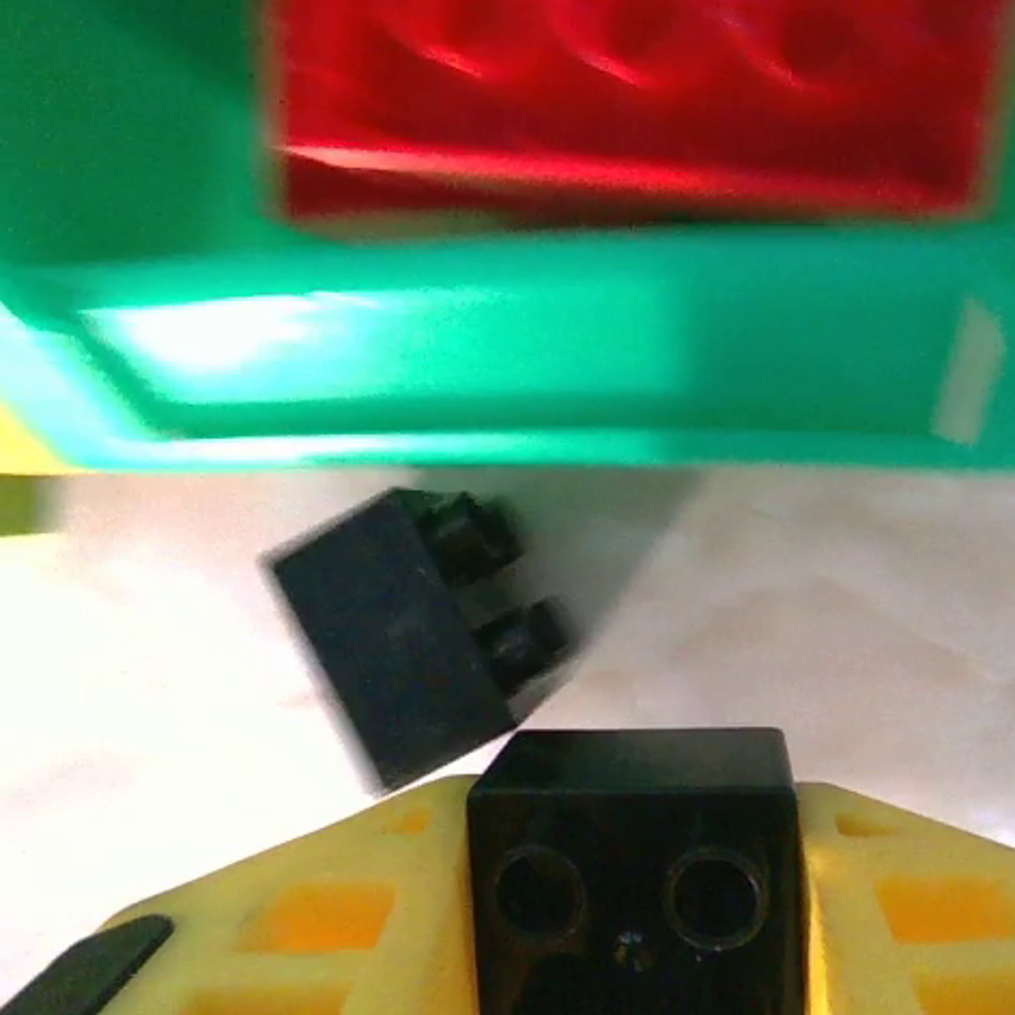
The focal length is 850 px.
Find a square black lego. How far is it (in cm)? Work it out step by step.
Position in the image: (635, 854)
Endpoints: (472, 871), (801, 871)
Span in the image = 801 - 472 = 329 px
True span ~ 3.0 cm
Distance from the camera = focal length * true span / span in the image = 850 * 3.0 / 329 = 7.8 cm
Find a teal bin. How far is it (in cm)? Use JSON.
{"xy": [125, 289], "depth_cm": 8.5}
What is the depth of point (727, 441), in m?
0.09
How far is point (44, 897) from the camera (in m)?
0.15
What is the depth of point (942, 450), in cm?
8.4
